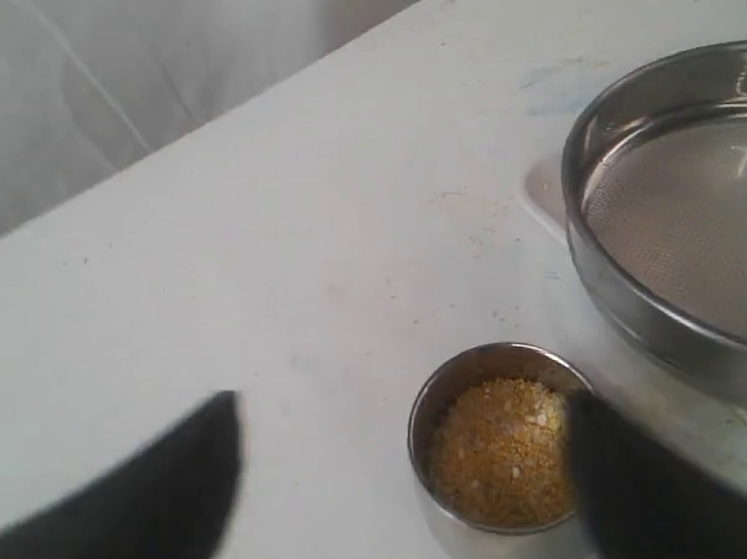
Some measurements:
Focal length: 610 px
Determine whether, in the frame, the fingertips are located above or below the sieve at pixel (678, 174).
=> below
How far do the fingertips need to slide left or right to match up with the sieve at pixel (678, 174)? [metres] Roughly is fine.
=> right 0.16 metres
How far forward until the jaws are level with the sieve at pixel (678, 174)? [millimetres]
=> 245 millimetres
